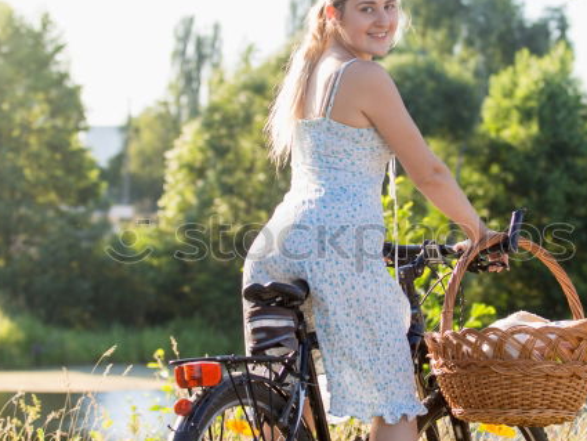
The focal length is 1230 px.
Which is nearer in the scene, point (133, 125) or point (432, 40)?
point (432, 40)

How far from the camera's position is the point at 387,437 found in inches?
137

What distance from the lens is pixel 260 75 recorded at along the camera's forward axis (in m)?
33.1

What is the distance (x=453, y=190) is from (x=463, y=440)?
2.73 feet

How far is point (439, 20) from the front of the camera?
45.4 metres

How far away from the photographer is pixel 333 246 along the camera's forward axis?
11.1 feet

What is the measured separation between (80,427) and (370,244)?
133 inches

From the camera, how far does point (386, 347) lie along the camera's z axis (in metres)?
3.47

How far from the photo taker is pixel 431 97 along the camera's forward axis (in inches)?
1309

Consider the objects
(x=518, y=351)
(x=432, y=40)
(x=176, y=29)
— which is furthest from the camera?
(x=176, y=29)

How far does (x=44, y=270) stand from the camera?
31.8 meters

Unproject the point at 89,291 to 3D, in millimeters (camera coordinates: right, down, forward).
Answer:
(-5160, 1784, 31390)

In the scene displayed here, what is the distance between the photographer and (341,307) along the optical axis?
342cm

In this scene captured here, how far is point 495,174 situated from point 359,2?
29.6 meters

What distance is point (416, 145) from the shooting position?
3422 mm

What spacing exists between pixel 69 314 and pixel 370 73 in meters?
28.5

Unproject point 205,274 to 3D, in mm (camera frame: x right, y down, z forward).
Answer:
(-2212, 1354, 31053)

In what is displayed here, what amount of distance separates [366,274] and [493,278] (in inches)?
1049

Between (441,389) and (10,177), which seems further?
(10,177)

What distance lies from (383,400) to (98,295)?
28.9 m

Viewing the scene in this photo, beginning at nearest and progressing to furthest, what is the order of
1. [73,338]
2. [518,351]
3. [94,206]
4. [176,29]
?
[518,351]
[73,338]
[94,206]
[176,29]

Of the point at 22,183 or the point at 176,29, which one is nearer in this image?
the point at 22,183

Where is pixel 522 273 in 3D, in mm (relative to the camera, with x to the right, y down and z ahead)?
(5593, 1280, 29901)
